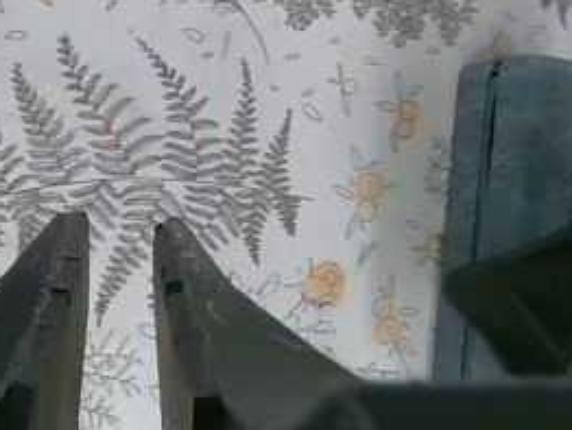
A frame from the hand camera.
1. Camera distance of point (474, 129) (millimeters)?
Somewhere near 365 mm.
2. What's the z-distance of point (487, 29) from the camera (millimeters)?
Roughly 388 mm from the viewpoint.
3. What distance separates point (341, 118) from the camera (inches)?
About 13.7 in from the camera.
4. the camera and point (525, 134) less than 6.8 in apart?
No
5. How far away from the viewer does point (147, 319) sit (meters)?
Roughly 0.309 m.
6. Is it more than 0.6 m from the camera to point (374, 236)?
No
